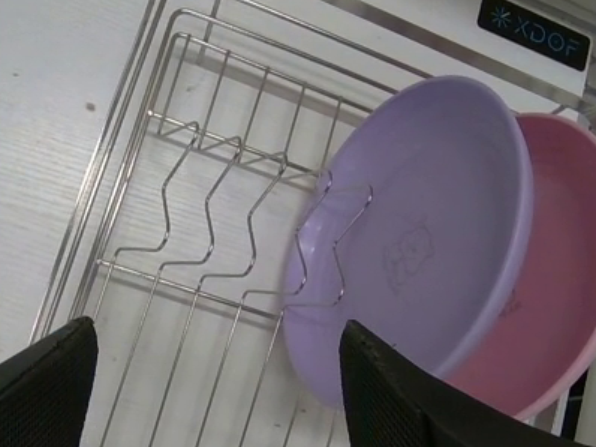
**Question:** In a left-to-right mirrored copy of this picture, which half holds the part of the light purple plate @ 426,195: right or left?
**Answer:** Left.

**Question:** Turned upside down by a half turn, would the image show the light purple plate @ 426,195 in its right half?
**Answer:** No.

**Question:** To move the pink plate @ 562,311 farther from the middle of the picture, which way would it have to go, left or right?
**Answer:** Right.

